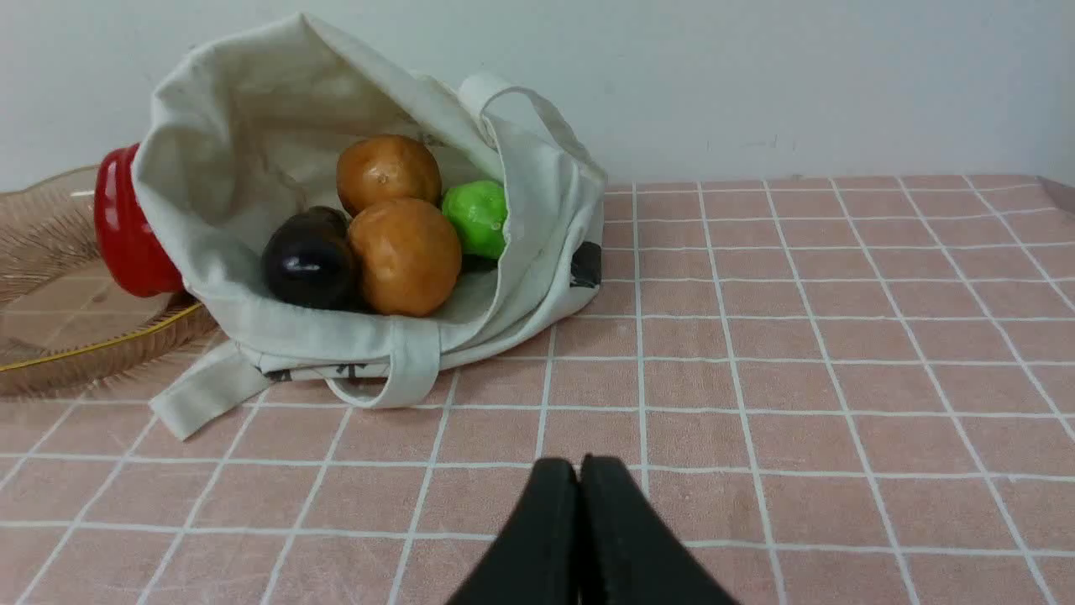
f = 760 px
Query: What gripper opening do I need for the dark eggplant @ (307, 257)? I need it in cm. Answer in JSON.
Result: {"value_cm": 4.2}
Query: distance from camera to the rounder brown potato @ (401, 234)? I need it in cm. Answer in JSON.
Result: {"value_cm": 37.5}
